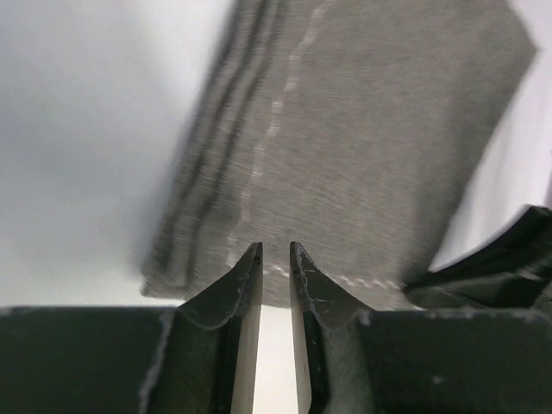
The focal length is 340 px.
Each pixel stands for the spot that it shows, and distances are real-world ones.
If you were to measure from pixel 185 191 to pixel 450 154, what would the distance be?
219 mm

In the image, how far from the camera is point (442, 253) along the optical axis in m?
0.315

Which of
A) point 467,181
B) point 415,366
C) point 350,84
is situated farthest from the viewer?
point 467,181

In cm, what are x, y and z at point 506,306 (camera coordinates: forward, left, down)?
(25.2, -17.6, 7.6)

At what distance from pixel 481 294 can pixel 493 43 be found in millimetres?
187

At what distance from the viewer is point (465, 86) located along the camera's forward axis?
0.249 metres

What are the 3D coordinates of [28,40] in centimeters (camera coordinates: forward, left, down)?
(10.3, 7.4, -5.0)

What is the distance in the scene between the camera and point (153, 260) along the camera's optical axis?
0.487ft

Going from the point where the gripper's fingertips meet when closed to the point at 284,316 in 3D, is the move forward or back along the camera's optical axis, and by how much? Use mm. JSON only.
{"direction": "forward", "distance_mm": 67}

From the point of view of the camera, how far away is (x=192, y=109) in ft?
0.458

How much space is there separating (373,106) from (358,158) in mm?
31

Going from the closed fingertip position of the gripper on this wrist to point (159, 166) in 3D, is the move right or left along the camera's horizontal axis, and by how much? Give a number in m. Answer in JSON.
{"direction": "left", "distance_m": 0.045}

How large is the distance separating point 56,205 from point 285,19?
4.64 inches

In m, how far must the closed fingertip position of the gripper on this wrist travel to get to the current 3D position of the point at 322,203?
0.060

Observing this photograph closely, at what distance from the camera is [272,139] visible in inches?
6.42

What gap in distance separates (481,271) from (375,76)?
175mm

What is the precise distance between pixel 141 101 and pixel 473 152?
27.2cm

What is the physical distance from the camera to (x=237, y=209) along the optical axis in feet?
0.527

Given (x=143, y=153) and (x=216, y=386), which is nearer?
(x=216, y=386)

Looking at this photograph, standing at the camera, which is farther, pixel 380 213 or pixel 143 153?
pixel 380 213

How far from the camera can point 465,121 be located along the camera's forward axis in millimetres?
265

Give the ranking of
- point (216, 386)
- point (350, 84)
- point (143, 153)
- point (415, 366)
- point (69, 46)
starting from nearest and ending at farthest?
point (415, 366), point (216, 386), point (69, 46), point (143, 153), point (350, 84)

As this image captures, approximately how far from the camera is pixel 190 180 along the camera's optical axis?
0.145 m

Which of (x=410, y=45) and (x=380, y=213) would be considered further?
(x=380, y=213)

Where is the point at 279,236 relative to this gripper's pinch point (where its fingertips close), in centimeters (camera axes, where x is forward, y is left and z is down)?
(3.5, -0.4, -0.1)

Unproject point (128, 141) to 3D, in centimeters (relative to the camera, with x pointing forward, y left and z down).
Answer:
(12.9, 5.5, -2.4)

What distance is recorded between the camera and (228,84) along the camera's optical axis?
0.142m
